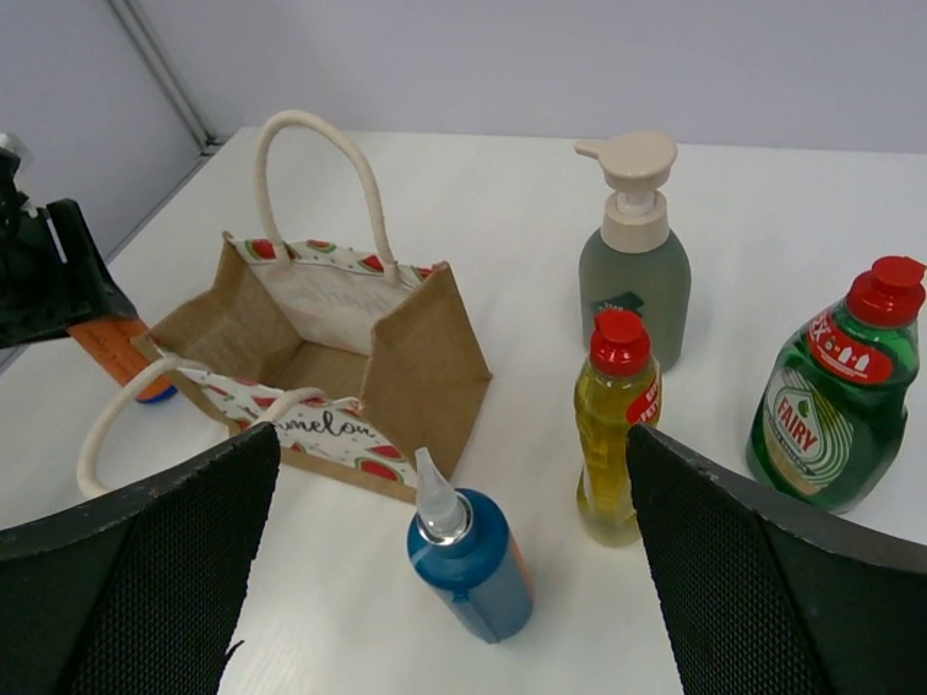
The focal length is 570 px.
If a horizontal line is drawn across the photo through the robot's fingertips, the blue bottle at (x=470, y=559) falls below it.
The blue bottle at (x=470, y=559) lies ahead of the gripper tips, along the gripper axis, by 0.9 in.
